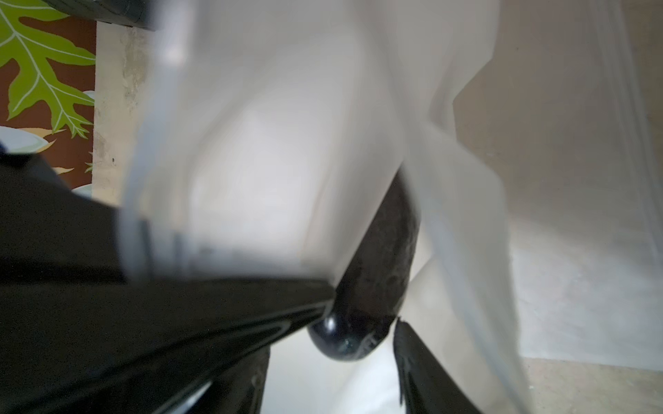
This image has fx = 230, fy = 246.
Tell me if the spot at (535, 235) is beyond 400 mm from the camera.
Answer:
nope
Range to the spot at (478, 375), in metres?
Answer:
about 0.178 m
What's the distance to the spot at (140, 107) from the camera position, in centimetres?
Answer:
about 36.6 cm
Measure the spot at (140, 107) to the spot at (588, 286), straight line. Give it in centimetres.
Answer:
about 54.6 cm
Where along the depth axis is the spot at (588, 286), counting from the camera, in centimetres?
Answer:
about 14.5 cm
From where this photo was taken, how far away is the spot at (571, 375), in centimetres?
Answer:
about 15.3 cm
